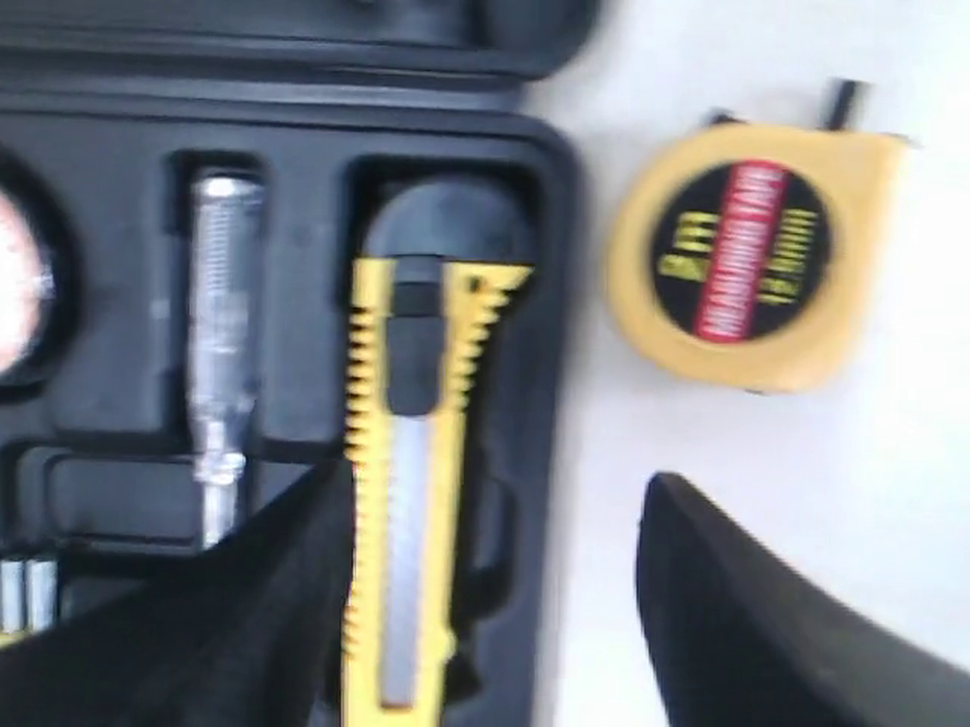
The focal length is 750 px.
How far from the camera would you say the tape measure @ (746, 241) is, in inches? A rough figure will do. 6 in
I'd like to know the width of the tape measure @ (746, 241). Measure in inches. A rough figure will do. 2 in
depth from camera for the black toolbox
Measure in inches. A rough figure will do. 6 in
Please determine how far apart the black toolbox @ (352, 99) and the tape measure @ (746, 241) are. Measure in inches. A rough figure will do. 4 in
